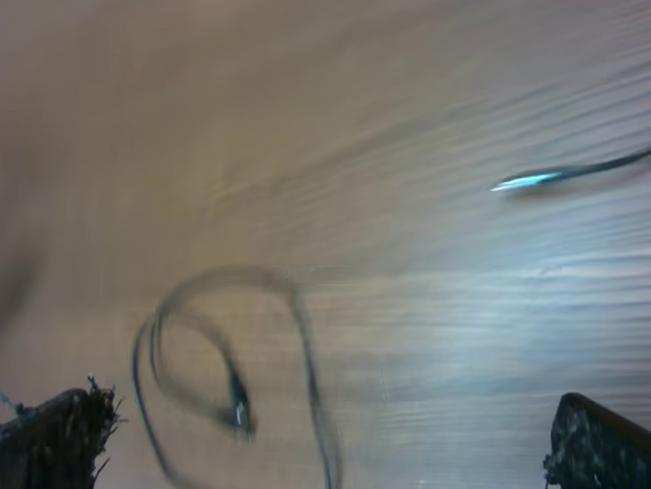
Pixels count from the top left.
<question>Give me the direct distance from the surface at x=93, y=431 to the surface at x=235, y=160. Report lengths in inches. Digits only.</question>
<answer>14.5</answer>
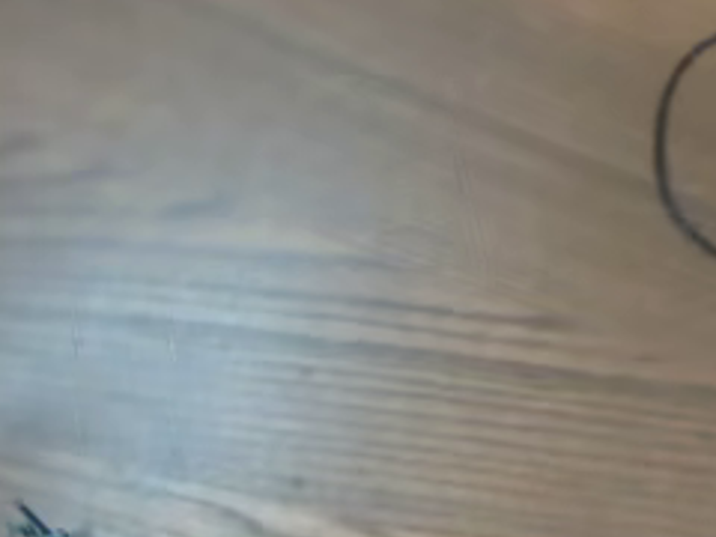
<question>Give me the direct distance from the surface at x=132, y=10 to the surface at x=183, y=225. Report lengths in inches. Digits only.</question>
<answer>3.9</answer>
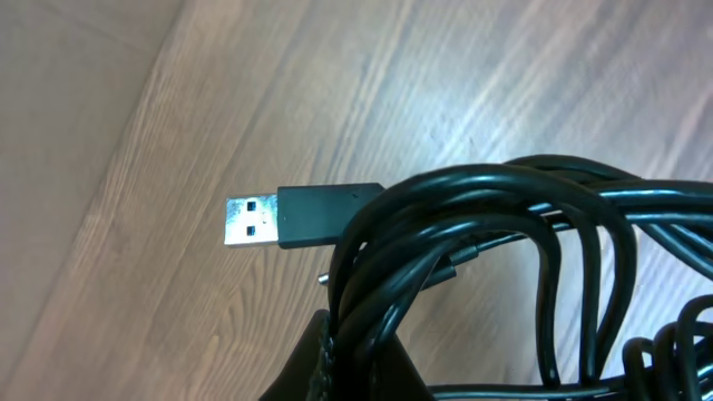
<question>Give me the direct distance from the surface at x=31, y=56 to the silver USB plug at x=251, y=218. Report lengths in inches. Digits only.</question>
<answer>16.9</answer>
